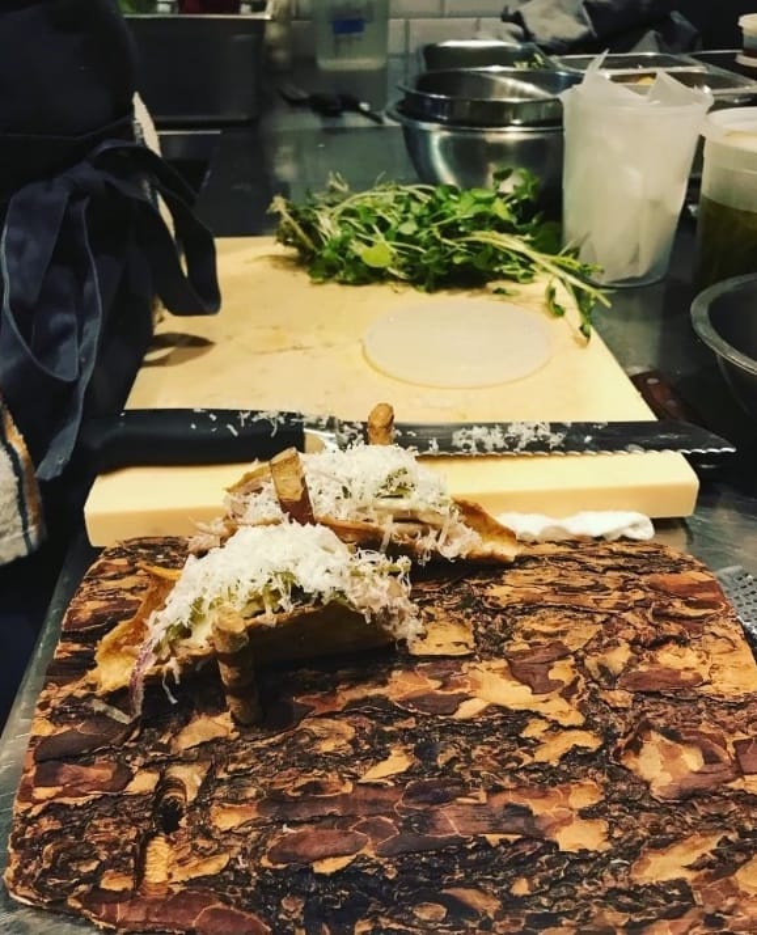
### Does the chopped herb garnish or the folded white towel sit farther from the camera?
The chopped herb garnish is the more distant one.

### What is the maximum extent of the chopped herb garnish? In cm, please. No need to be exact.
Best guess, 24 centimetres.

### How far does the camera sit from the serrated bread knife? In cm, please. No need to be exact.
Somewhere near 83 centimetres.

